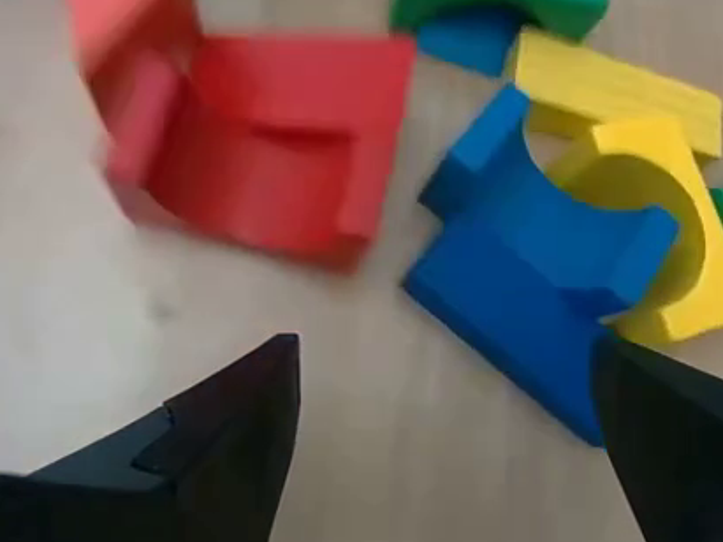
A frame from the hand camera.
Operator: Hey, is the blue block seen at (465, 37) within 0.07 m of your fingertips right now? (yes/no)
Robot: no
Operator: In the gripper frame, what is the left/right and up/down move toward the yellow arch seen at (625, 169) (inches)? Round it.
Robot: right 2 in; up 1 in
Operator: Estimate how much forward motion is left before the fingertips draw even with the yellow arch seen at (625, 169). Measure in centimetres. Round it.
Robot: roughly 6 cm
